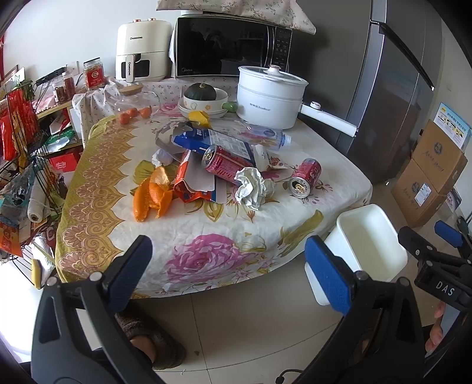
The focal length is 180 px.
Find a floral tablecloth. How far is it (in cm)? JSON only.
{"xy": [206, 251], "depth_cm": 26.4}
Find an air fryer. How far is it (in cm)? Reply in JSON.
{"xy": [142, 50], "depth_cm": 49.8}
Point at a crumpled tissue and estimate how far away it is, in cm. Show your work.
Location: (251, 186)
Edge pixels: (238, 202), (261, 175)
Span in the image = √((261 - 238)² + (202 - 175)²) = 35 px
True span ≈ 5.9 cm
Distance = focal length × true span / span in the image = 180 × 5.9 / 35 = 30.3 cm
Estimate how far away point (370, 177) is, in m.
0.786
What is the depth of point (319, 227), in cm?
37.2
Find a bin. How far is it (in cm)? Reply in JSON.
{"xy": [372, 242], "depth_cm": 42.8}
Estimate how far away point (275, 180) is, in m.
0.376
